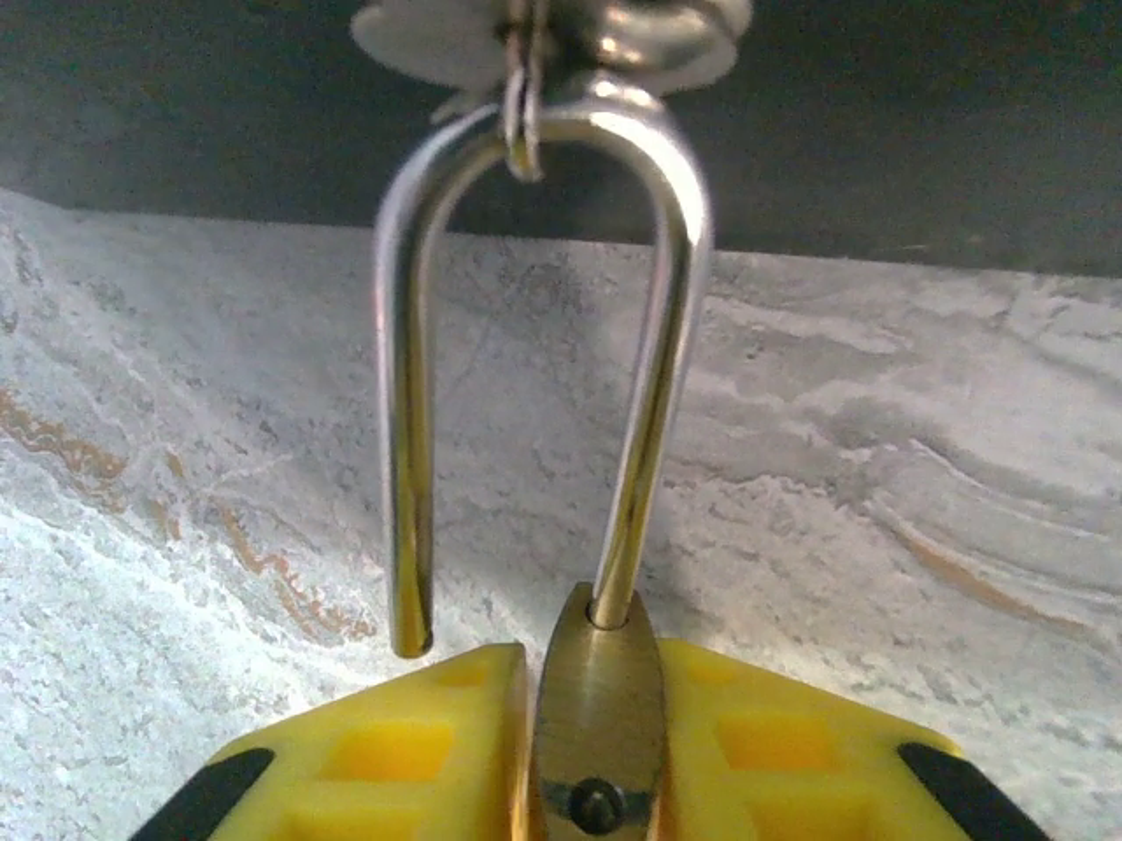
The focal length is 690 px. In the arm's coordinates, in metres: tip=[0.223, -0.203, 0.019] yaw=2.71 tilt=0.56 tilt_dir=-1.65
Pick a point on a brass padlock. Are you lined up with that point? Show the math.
Brass padlock: at (600, 722)
Spot straight below the gripper: (579, 680)
Offset right in the image ≈ 0.007 m
Offset up in the image ≈ 0.002 m
Image right, in the arm's axes = (cos(yaw), sin(yaw)) = (cos(2.71), sin(2.71)) = (-0.908, 0.418)
Image up, in the arm's axes = (-sin(yaw), cos(yaw)) = (-0.418, -0.908)
Move = offset right × image right + offset up × image up = 0.007 × (-0.908, 0.418) + 0.002 × (-0.418, -0.908) = (-0.007, 0.001) m
Target = tip + move = (0.223, -0.203) + (-0.007, 0.001) = (0.216, -0.202) m
Length of the move = √((-0.007)² + 0.001²) = 0.007 m
Lined up (within 0.02 m)? 0.007 < 0.02, so yes
